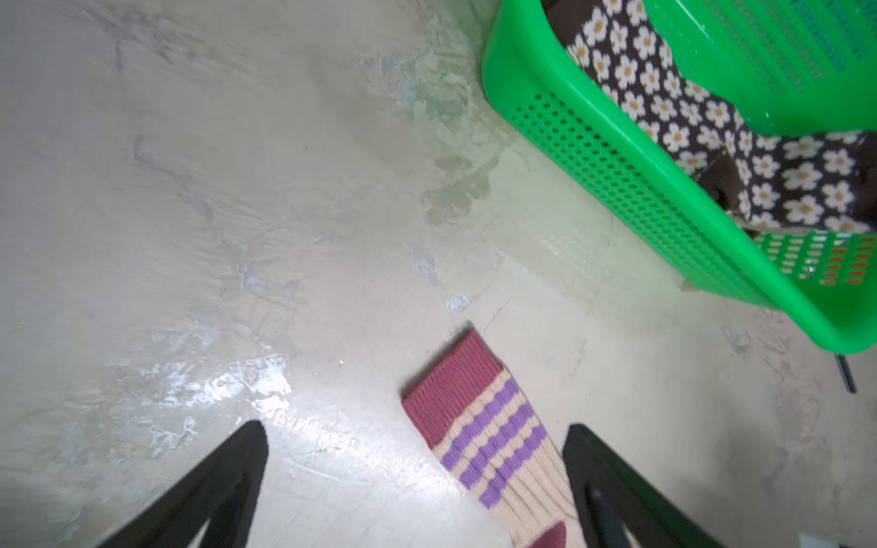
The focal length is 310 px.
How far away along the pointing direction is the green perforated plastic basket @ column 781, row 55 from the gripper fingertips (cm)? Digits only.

26.9

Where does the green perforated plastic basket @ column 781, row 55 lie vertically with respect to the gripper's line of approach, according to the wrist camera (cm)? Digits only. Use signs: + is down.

-12.2

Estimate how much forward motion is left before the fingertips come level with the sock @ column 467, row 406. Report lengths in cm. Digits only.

9.6

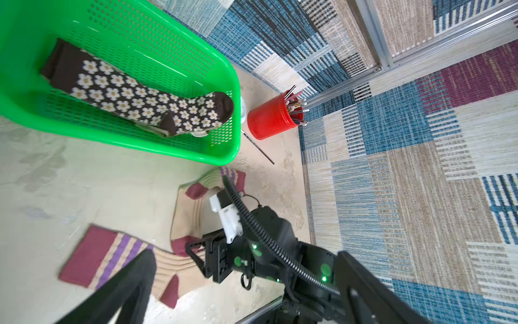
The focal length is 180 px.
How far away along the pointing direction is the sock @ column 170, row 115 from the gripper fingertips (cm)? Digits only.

29.6

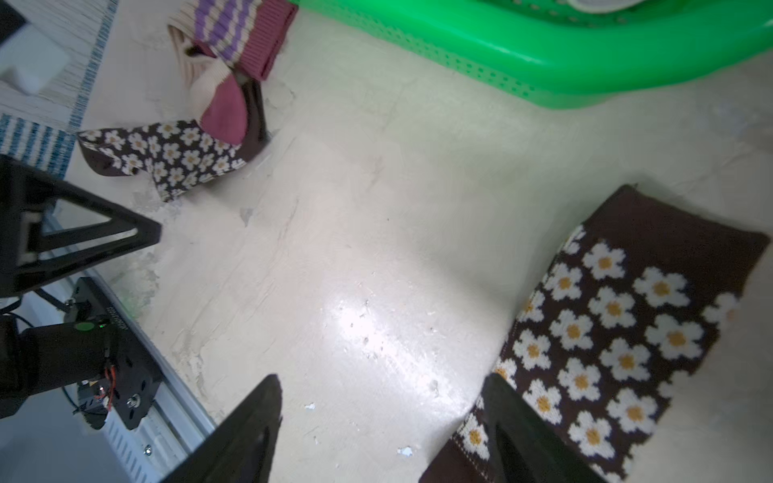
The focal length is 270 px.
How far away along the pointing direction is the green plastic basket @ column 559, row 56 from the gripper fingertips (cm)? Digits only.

3.6

